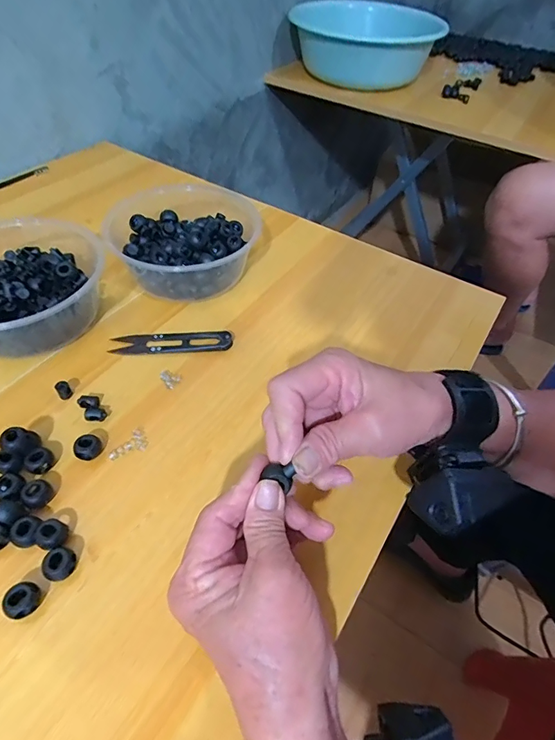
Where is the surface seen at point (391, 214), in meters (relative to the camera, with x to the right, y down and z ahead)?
(0.331, -0.452, 1.244)

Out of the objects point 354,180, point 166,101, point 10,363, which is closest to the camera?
point 10,363

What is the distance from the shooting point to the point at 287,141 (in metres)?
0.964

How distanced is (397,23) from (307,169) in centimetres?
37.0

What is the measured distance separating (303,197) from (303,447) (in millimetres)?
1056

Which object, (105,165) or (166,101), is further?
(166,101)

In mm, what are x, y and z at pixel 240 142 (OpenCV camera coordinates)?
(-72, -447, 843)

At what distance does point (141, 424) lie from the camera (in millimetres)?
317

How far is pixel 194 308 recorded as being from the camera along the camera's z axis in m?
0.392

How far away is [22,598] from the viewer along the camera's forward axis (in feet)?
0.770

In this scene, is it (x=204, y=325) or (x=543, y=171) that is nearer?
(x=204, y=325)

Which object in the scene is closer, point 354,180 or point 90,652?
point 90,652

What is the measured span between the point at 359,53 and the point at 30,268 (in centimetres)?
61.7

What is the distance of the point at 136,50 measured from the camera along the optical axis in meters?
0.585

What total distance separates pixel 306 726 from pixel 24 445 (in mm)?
228

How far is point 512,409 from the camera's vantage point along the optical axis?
0.853ft

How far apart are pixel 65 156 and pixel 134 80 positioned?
0.501ft

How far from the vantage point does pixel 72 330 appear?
1.158ft

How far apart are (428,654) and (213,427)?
57.1 cm

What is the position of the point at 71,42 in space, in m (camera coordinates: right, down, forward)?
(-0.249, -0.397, 0.520)

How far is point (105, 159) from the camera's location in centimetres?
55.6

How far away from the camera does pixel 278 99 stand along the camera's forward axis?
84.9cm

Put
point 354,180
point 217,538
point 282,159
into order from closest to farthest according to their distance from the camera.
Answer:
point 217,538, point 282,159, point 354,180
